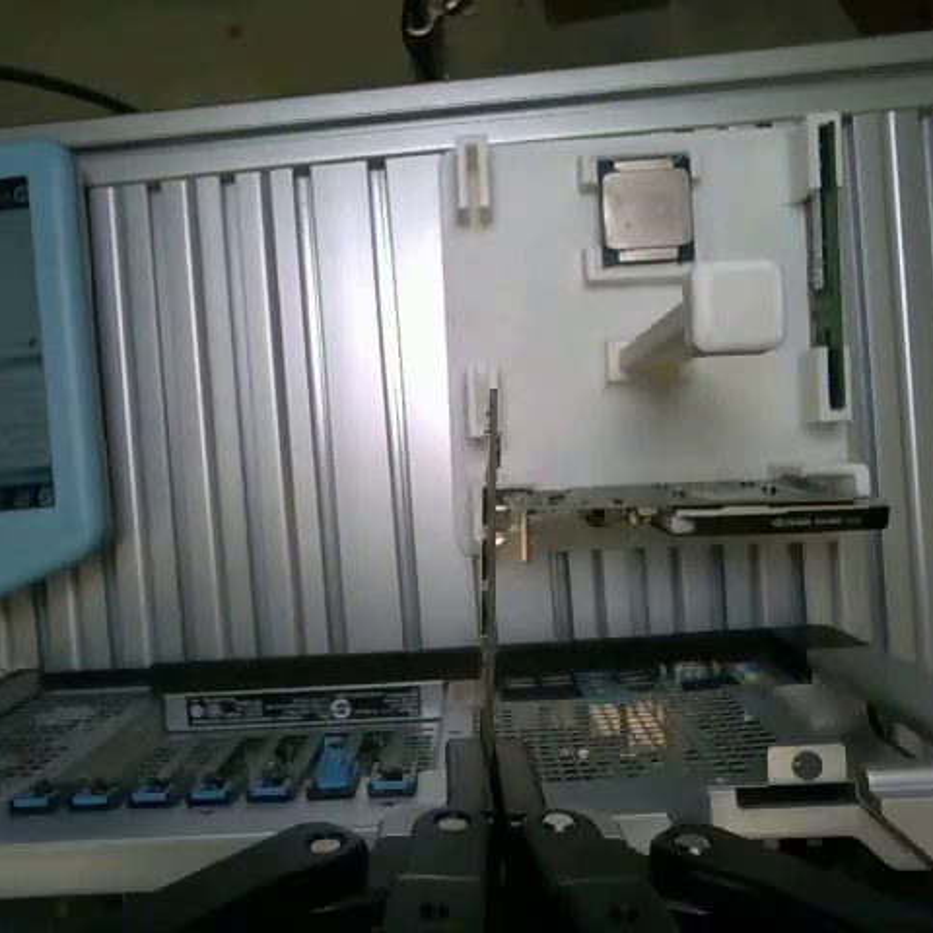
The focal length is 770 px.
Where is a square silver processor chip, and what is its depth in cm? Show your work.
Position in the image: (648, 193)
Endpoints: (643, 158), (649, 260)
Span in the image = sqrt((649 - 643)^2 + (260 - 158)^2) = 102 px
Actual span ≈ 5.0 cm
Depth = focal length * actual span / span in the image = 770 * 5.0 / 102 = 37.7 cm
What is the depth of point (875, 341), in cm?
38.5
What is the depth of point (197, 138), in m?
0.406
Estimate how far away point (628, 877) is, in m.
0.090
